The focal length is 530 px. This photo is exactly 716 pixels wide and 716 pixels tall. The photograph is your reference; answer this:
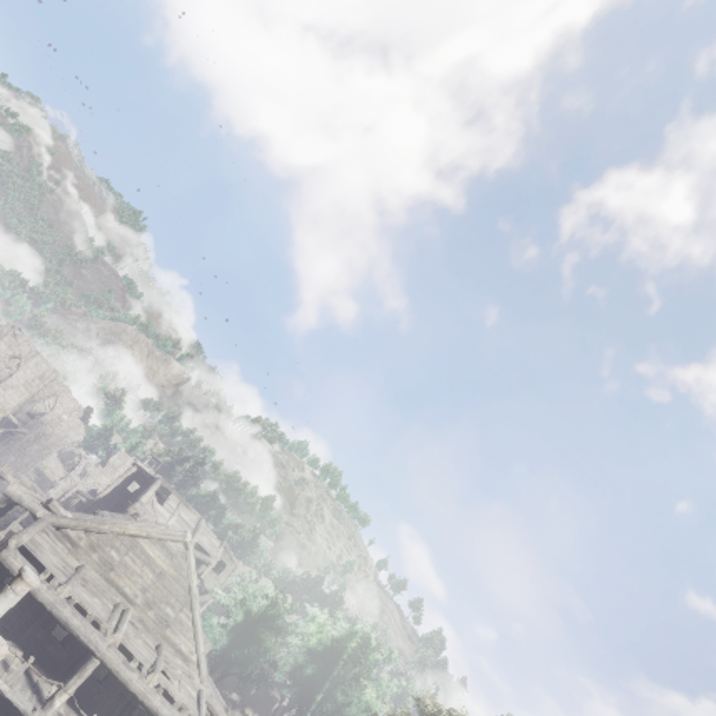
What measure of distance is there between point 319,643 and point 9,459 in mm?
51562

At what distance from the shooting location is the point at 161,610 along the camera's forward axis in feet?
66.7

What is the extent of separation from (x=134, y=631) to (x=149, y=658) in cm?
109

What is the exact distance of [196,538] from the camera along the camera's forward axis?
39.0 metres

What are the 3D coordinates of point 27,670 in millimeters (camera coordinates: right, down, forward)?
(-10929, 10249, 17664)

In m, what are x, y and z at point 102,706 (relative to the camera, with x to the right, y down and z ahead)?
(-8.91, 12.05, 18.72)

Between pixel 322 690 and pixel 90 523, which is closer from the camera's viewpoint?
pixel 90 523

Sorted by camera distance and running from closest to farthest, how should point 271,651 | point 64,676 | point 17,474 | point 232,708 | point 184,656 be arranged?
point 64,676, point 184,656, point 271,651, point 232,708, point 17,474

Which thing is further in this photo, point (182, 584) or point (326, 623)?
point (326, 623)

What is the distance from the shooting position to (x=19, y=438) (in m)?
61.9

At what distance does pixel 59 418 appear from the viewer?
66434 mm

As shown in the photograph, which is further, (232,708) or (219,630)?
(232,708)

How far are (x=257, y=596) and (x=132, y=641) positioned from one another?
14.5 m

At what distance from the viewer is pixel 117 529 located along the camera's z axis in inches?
798

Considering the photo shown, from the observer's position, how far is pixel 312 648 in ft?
98.9

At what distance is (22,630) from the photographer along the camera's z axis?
18123 mm

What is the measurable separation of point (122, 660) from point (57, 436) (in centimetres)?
5730

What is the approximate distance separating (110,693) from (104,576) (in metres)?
3.83

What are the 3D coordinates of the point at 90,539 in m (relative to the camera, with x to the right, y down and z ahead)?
(-10.06, 6.79, 19.98)

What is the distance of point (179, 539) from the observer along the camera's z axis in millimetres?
21050

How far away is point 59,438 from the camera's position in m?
66.3

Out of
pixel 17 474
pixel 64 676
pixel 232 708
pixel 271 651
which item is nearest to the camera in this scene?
pixel 64 676

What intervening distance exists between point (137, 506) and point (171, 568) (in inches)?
667
